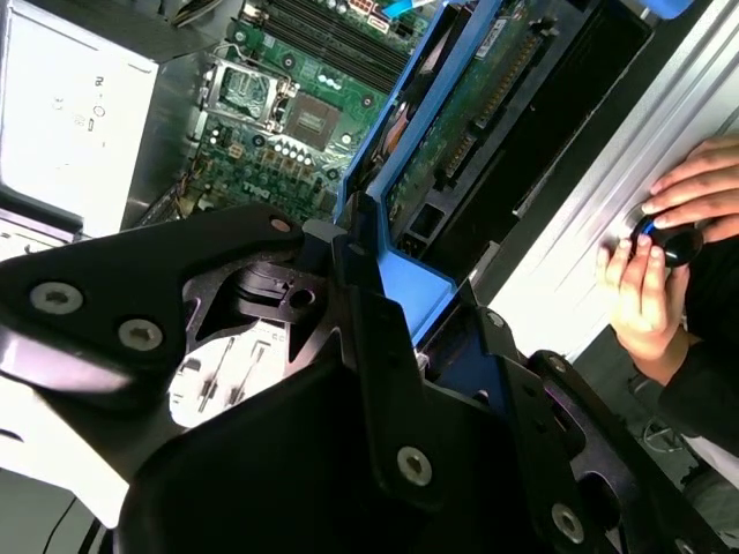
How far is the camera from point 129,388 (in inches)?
2.52

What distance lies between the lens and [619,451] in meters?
0.10

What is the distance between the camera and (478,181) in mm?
130

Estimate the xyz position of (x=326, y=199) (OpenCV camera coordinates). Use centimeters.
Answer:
(-4.1, -7.4, 45.0)

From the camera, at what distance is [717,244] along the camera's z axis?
60.7 cm

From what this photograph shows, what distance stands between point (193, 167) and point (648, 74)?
36.7 cm

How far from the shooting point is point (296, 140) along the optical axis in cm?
42.1

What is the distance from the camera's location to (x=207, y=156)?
0.43 m

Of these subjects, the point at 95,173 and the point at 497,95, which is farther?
the point at 95,173

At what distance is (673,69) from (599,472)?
46.4cm

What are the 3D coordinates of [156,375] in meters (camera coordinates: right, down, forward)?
(-0.030, 0.014, 0.065)

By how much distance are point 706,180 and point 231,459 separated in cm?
52.2

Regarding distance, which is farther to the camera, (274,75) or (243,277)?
(274,75)

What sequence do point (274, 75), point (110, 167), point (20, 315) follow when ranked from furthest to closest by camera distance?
point (274, 75)
point (110, 167)
point (20, 315)

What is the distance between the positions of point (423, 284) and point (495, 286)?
20.4 cm

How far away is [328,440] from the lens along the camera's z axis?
0.234 feet

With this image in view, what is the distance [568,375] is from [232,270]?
90mm

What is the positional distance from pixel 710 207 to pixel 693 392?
309 millimetres

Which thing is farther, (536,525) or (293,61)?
(293,61)

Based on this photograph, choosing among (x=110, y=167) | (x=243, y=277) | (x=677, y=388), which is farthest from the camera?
(x=677, y=388)

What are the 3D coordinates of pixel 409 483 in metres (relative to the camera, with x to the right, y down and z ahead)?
(0.006, 0.029, 0.063)

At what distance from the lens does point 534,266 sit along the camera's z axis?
1.728ft

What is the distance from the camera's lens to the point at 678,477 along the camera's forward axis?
1.76 meters
